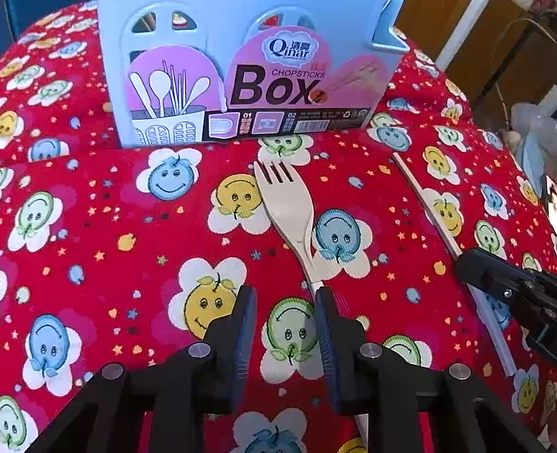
The surface at (108, 190) — depth? ~14.0 centimeters
Is the surface at (448, 224) further away from the camera than the surface at (71, 239)? Yes
How far is it from the surface at (293, 205) over to the surface at (245, 237)? ~3.0 centimeters
How far is the surface at (245, 237) from where the picture was taken? ~14.2 centimeters
